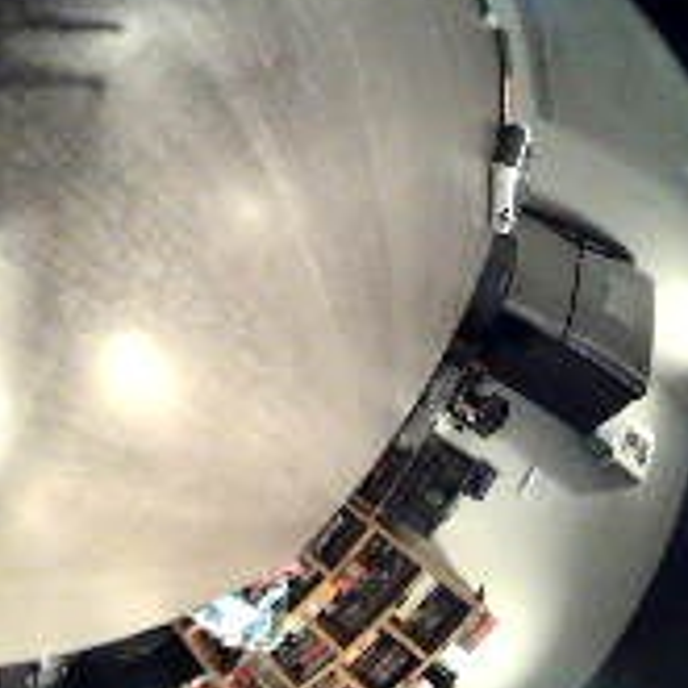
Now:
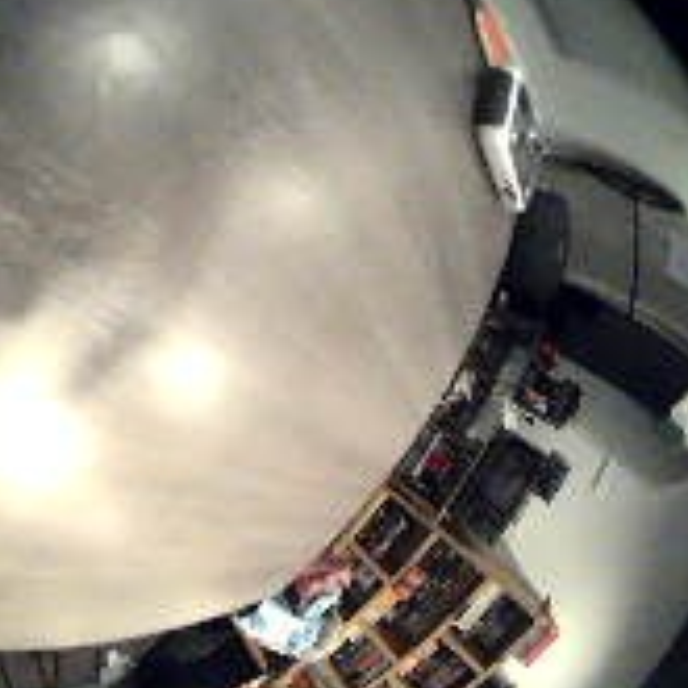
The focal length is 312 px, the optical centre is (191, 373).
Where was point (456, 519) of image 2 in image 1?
[390, 515]
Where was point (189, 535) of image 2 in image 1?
[300, 467]
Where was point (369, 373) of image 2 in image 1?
[422, 329]
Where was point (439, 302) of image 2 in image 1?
[455, 287]
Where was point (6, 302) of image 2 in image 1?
[330, 127]
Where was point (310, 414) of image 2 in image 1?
[395, 352]
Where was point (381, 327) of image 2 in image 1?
[436, 291]
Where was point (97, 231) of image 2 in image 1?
[381, 121]
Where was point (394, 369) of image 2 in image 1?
[429, 332]
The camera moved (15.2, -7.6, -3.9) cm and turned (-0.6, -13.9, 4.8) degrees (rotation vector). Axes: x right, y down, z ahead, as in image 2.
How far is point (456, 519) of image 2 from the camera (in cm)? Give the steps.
Same point in image 1: (390, 515)
Lens distortion: too large to triangulate
Depth by eye ≈ 130.0 cm
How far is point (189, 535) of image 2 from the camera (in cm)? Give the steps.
Same point in image 1: (300, 467)
Lens distortion: too large to triangulate
Depth by eye ≈ 25.2 cm
